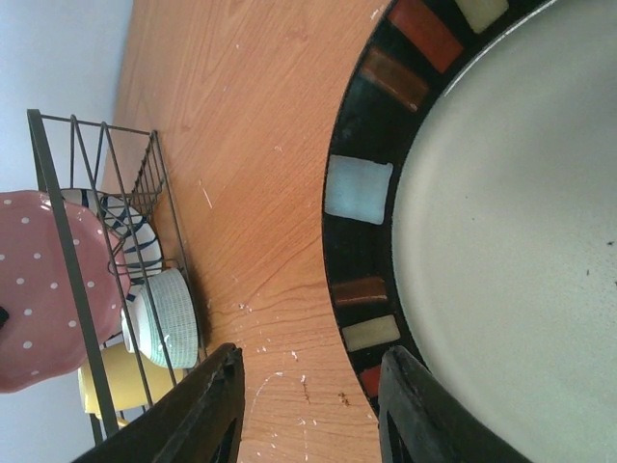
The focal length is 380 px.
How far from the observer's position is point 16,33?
442 millimetres

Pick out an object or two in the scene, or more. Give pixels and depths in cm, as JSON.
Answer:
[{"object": "bowl", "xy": [169, 318], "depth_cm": 38.0}, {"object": "pink dotted plate", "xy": [39, 289], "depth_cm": 38.2}, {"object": "mug", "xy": [130, 386], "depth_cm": 41.5}, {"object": "rack", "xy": [67, 251], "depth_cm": 34.2}]

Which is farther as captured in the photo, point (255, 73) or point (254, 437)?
point (254, 437)

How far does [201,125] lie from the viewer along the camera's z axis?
0.339 metres

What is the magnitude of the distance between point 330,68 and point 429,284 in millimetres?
121

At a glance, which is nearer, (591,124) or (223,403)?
(223,403)

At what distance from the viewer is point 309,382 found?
0.260 meters

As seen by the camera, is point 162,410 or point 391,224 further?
point 391,224

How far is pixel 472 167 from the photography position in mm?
132

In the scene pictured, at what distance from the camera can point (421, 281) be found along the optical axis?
0.512 feet

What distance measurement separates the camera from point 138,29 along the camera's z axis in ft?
1.468

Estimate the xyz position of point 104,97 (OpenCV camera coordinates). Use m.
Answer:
(-0.320, -0.207, 0.587)

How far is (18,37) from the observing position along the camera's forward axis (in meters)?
0.446

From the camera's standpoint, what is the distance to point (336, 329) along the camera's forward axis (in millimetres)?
226

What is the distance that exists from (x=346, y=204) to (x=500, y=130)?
68 mm

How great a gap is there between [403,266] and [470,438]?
10.9 cm

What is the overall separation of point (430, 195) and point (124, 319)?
0.349 metres

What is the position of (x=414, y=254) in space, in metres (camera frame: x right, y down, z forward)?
(0.044, 0.010, 0.156)
